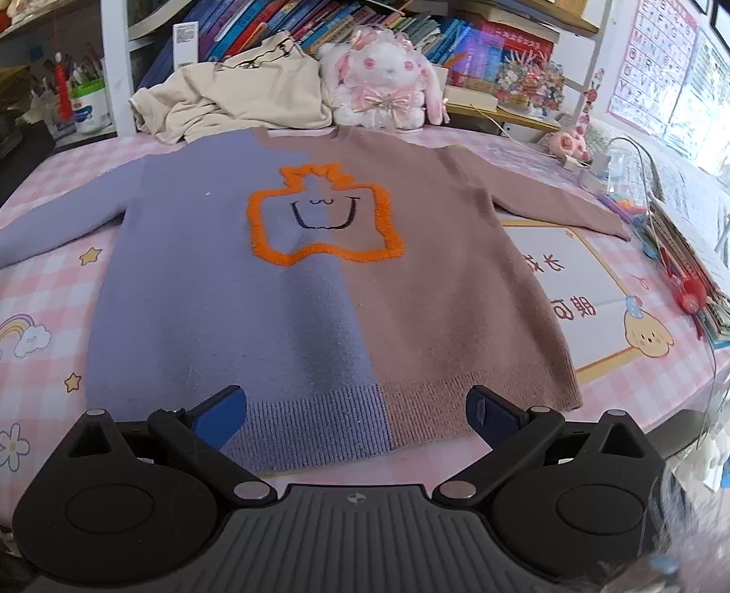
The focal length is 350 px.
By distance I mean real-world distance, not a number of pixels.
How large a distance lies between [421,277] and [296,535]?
0.246 meters

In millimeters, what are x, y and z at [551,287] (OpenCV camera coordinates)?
(183, -10, 309)

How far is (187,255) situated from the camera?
0.258 meters

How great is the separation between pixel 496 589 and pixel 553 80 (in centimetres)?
84.9

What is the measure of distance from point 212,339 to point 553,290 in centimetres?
29.9

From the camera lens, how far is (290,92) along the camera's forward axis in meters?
0.459

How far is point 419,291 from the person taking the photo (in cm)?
26.7

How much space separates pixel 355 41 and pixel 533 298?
445mm

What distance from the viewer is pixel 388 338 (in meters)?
0.232

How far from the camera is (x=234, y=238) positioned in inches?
10.96

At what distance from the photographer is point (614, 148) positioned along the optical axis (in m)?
0.472

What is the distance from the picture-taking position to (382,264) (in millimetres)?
281

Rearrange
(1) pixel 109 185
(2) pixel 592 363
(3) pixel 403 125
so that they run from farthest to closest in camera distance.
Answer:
1. (3) pixel 403 125
2. (1) pixel 109 185
3. (2) pixel 592 363

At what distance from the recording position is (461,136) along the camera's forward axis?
56.8 cm

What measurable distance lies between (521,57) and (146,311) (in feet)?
2.573

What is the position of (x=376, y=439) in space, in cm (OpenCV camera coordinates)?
(0.7, 7.8, 18.0)

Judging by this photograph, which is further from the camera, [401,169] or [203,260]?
[401,169]

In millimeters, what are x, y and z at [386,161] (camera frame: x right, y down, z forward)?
(28, -170, 417)

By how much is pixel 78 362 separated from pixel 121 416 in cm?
6.8

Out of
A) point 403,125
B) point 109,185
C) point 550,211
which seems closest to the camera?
point 109,185

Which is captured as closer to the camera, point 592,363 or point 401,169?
point 592,363

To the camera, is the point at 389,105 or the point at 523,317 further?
the point at 389,105

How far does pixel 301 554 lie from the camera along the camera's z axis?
40 millimetres
